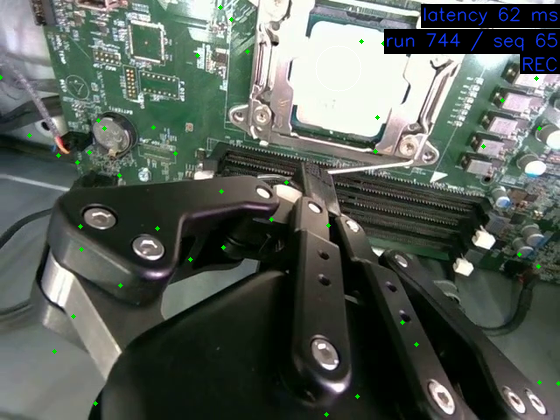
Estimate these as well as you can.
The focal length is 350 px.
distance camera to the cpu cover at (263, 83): 153 mm
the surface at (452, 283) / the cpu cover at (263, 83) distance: 146 mm
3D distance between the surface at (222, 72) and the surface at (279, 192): 69 mm
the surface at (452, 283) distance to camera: 190 mm
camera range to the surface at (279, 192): 129 mm
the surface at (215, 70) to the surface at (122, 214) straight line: 104 mm
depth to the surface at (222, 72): 159 mm
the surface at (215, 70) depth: 159 mm
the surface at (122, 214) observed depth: 78 mm
